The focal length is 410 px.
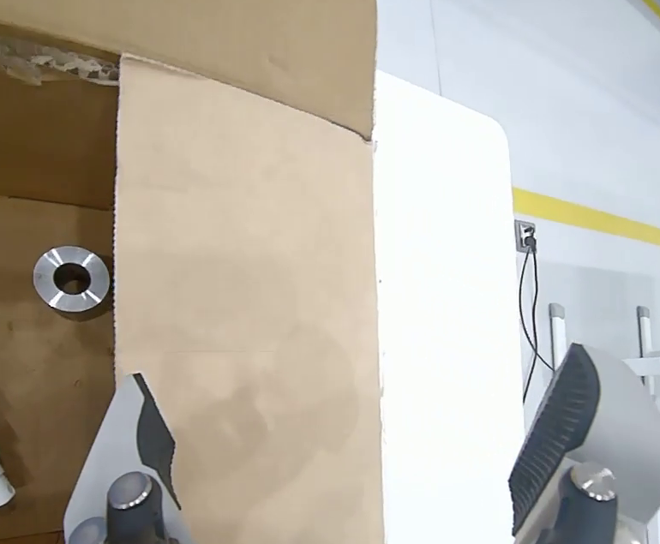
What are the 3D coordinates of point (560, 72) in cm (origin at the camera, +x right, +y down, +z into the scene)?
(101.4, -88.4, 190.6)

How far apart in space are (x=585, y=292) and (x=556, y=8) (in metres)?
1.369

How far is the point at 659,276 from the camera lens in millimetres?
1983

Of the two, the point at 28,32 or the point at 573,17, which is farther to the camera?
the point at 573,17

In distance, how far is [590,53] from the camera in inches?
82.38

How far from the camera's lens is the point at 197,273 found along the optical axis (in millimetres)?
186

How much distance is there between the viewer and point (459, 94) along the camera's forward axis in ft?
5.011

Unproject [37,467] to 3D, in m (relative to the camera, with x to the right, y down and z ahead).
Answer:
(-0.189, 0.126, 0.261)

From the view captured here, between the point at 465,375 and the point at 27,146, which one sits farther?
the point at 465,375

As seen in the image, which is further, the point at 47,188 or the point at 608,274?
the point at 608,274

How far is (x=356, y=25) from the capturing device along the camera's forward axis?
0.864 ft

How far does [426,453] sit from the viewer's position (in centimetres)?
41.7

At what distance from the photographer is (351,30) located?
261mm

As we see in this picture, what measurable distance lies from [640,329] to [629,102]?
1.269 metres

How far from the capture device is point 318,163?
22.9 centimetres

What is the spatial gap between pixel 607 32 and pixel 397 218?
2.571 m

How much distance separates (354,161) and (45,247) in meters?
0.218
